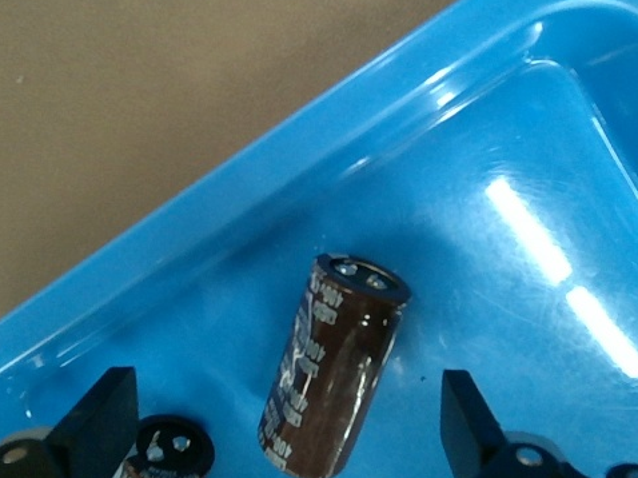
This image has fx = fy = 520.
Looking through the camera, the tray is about 130mm away.
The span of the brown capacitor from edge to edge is 28mm.
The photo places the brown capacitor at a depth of 140mm.
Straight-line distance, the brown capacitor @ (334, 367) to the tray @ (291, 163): 56mm.
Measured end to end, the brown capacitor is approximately 65mm.
